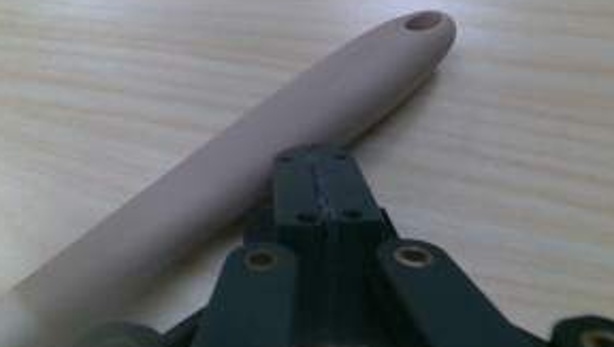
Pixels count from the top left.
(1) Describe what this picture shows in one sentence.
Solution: A dark robot gripper with its jaws closed is in front of a long, pinkish-beige handle lying on a light surface with wood grain.
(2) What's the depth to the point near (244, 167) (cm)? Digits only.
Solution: 9.2
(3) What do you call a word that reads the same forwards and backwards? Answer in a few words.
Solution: A palindrome
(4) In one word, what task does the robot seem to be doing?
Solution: Grasping
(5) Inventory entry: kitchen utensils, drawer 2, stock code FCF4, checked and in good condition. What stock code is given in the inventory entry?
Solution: The stock code is FCF4.
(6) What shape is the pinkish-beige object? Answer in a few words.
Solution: Long with a rounded end
